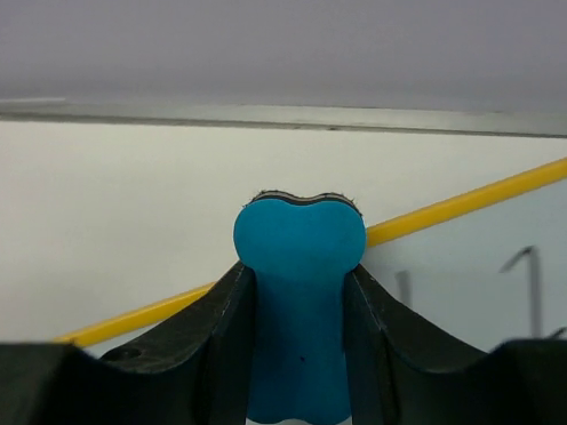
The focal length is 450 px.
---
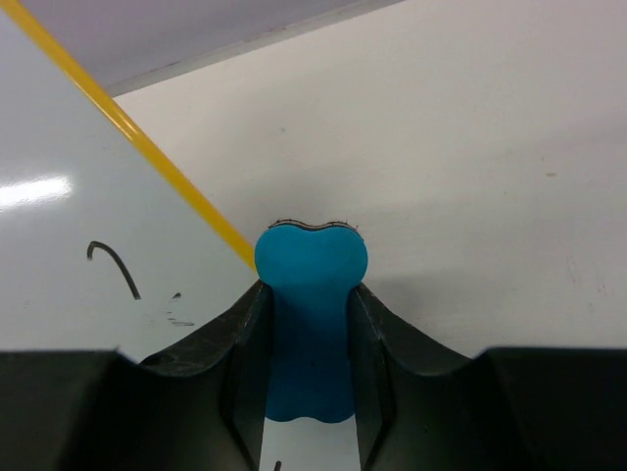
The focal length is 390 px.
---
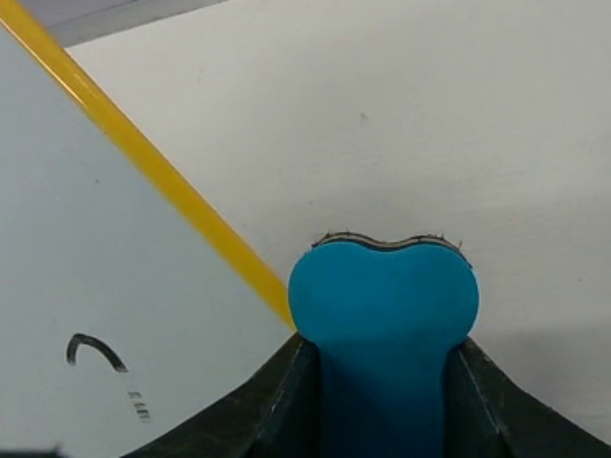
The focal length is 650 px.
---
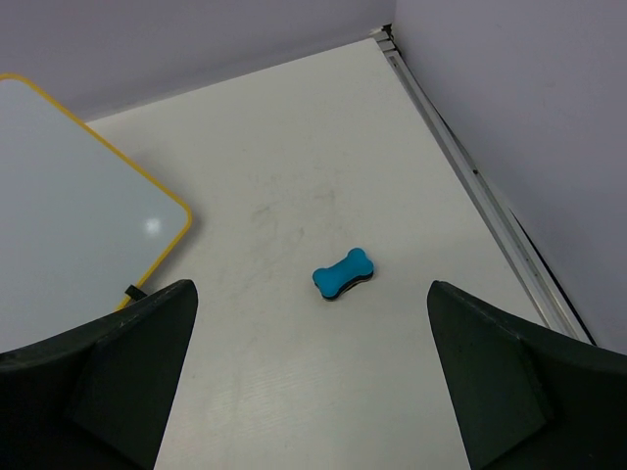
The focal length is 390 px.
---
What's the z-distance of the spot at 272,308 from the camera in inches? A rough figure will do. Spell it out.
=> Eighteen inches.
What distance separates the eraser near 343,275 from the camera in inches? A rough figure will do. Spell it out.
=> Eighteen inches.
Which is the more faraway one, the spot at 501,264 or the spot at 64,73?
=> The spot at 64,73.
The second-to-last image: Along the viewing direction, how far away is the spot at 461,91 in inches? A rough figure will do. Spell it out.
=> Eleven inches.
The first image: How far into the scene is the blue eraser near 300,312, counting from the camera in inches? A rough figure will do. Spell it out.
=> Five inches.
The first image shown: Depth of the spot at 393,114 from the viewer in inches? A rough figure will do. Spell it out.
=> Sixteen inches.
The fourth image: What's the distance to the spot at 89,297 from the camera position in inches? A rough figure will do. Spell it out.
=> Eighteen inches.
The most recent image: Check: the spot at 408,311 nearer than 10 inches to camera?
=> No.
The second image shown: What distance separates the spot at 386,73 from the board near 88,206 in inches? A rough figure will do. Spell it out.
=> Eight inches.
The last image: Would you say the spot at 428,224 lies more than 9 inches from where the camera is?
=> Yes.
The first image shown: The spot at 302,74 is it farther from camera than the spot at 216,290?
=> Yes.
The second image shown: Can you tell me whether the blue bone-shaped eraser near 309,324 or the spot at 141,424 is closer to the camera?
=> The spot at 141,424.
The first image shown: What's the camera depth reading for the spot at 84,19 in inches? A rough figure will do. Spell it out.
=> Sixteen inches.
